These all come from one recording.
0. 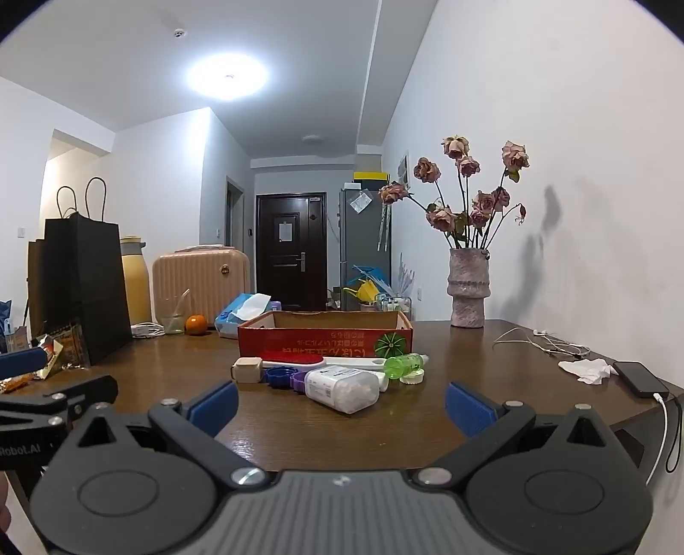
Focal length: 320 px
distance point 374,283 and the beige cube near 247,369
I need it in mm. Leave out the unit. 2691
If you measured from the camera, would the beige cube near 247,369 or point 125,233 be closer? beige cube near 247,369
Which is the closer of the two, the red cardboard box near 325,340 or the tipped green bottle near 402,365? tipped green bottle
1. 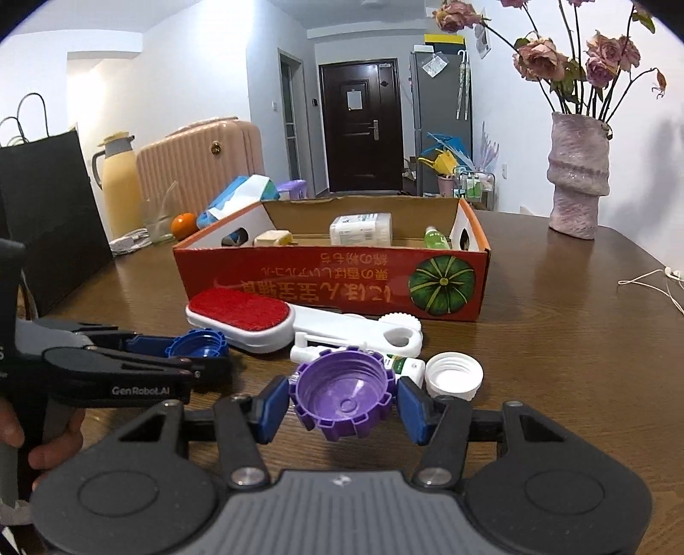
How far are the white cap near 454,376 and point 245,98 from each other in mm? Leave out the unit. 3022
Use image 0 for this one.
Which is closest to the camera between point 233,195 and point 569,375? point 569,375
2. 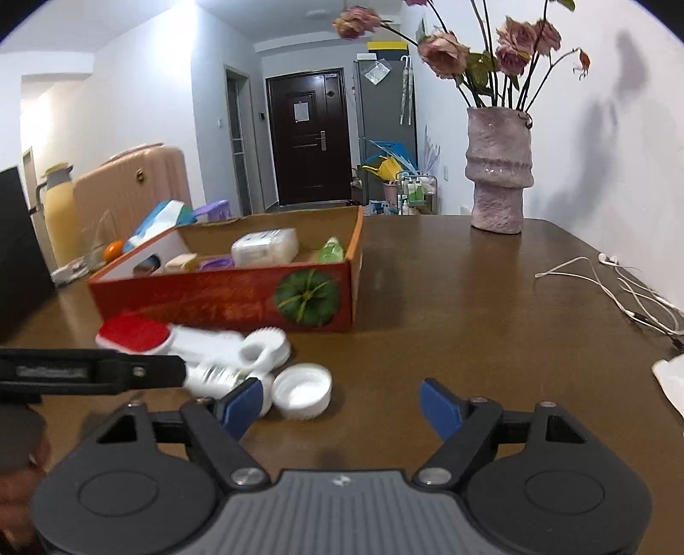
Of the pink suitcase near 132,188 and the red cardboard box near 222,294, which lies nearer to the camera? red cardboard box
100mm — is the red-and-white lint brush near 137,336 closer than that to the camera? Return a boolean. False
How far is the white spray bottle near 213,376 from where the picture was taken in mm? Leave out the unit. 208
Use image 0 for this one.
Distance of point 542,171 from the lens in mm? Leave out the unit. 733
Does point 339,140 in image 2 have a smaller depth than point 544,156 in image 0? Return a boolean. False
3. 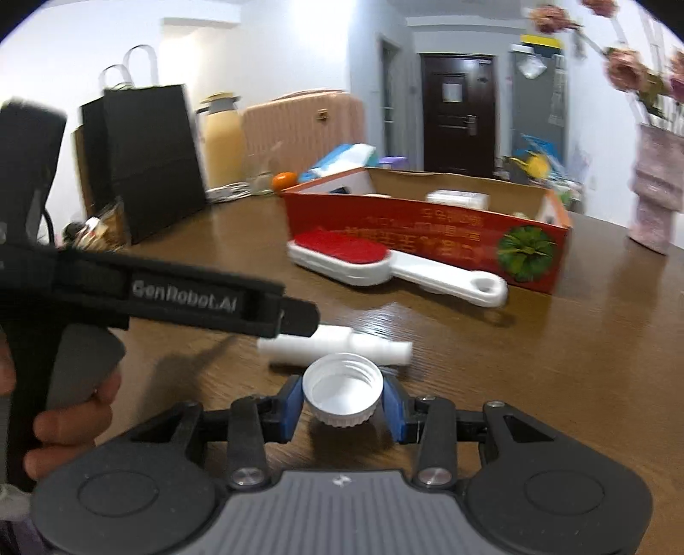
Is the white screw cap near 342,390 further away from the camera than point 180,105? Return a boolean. False
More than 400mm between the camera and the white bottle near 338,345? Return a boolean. False
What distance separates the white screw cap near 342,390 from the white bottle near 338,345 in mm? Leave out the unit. 50
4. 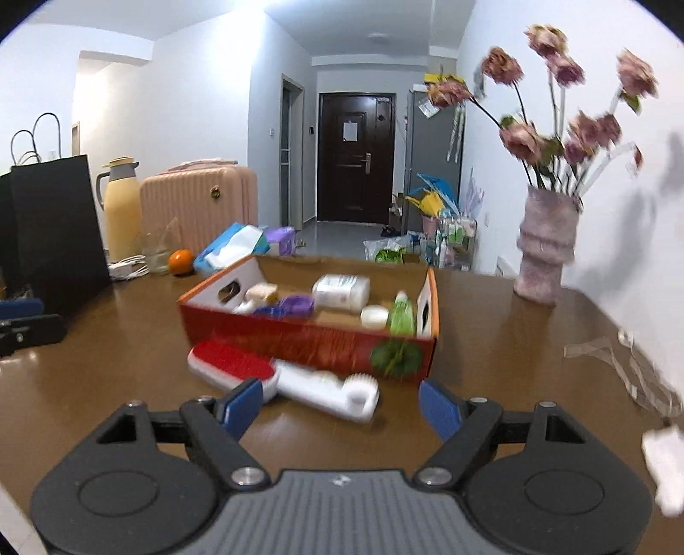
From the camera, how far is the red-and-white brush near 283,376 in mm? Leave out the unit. 329
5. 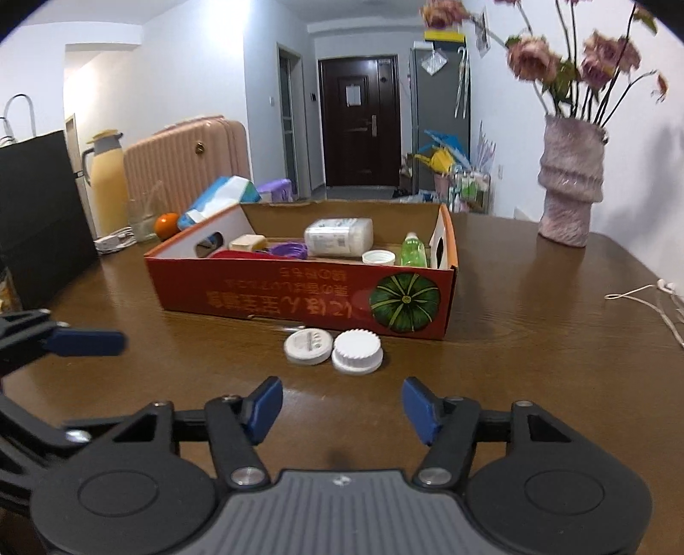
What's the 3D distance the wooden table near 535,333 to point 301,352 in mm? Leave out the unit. 223
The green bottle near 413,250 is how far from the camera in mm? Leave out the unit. 376
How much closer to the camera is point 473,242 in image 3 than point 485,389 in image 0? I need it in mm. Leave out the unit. 156
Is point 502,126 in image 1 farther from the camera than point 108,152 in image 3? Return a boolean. True
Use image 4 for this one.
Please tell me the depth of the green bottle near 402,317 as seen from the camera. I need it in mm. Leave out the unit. 459
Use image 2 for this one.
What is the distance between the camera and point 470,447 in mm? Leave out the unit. 66
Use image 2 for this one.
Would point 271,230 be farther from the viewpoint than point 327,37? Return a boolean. False
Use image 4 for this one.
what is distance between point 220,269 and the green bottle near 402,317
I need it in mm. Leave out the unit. 329
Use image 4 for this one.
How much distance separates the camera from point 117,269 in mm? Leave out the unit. 635
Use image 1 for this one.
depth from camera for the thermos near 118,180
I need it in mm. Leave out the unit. 638
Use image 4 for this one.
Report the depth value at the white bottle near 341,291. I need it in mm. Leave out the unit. 499
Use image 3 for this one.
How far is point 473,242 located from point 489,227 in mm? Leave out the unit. 23
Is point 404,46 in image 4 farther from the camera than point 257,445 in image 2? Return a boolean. True
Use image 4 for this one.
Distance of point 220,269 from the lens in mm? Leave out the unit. 541
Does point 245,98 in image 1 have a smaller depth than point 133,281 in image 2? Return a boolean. False
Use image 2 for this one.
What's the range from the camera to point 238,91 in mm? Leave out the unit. 3305
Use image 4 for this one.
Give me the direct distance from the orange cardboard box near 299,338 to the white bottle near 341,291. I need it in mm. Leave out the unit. 163
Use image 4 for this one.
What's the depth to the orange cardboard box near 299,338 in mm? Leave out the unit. 355
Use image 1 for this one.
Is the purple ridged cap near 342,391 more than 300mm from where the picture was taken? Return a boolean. False
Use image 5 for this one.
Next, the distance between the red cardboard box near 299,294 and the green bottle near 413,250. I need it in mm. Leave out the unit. 168
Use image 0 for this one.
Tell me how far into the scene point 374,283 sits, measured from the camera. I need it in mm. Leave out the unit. 3114
